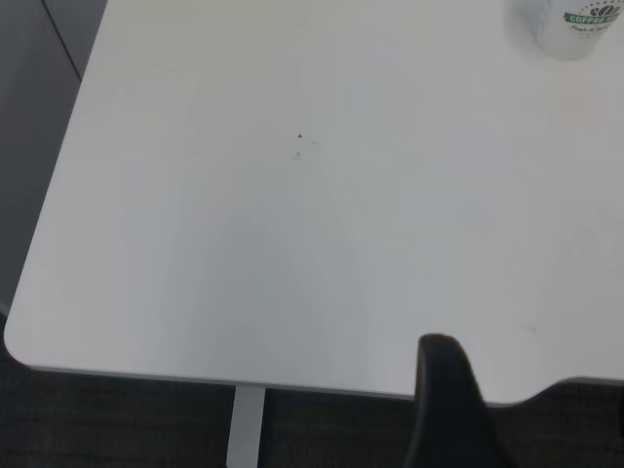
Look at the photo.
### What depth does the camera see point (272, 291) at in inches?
I'd say 19.6 inches.

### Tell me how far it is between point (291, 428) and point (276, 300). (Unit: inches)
I'd say 32.3 inches.

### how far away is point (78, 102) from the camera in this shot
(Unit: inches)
It's roughly 22.7 inches from the lens.

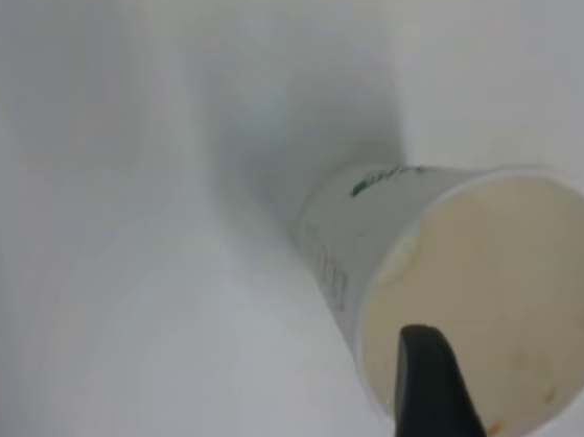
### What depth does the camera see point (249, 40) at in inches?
I'd say 10.9 inches.

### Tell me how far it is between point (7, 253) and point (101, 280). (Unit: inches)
I'd say 1.6 inches.

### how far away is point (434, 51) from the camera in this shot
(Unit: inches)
It's roughly 11.8 inches from the lens.

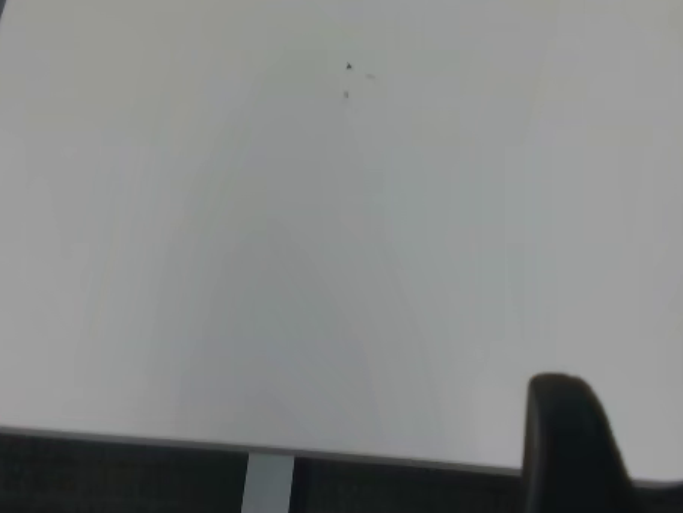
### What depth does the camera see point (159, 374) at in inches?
I'd say 19.2 inches.

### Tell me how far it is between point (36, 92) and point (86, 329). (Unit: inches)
I'd say 6.2 inches.

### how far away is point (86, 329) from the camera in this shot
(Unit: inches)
It's roughly 19.6 inches from the lens.

